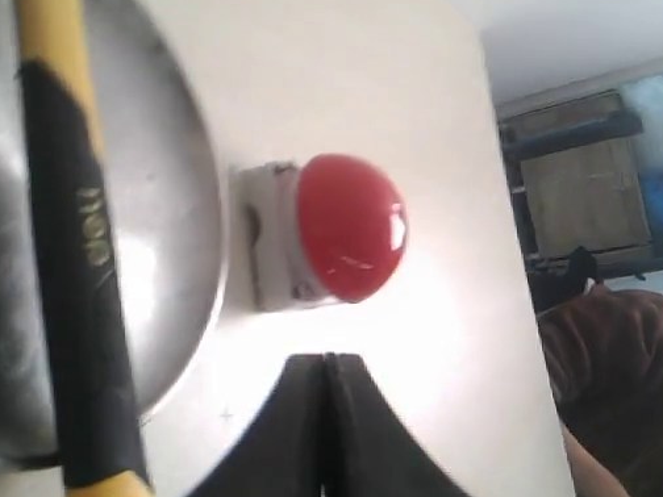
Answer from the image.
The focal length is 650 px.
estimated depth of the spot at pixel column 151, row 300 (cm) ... 28.7
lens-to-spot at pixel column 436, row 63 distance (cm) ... 74.0
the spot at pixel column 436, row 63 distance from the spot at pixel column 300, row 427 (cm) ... 70.4
